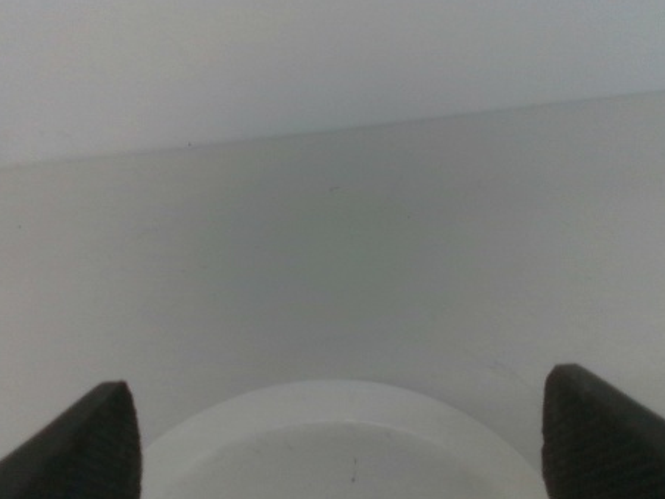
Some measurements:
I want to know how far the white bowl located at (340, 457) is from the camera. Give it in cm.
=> 30.6
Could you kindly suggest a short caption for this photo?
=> A gripper's view of a round white dish-like object on a pale surface.
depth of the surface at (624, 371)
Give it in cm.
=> 34.5
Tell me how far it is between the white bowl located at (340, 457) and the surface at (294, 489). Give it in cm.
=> 2.6
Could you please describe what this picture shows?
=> A round white object, resembling a plate or shallow bowl and only partly in view, rests on a plain pale grey surface between two dark gripper fingers, with a lighter area beyond the surface's edge.
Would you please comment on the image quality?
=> The image is dim, low in contrast and a little soft and grainy.
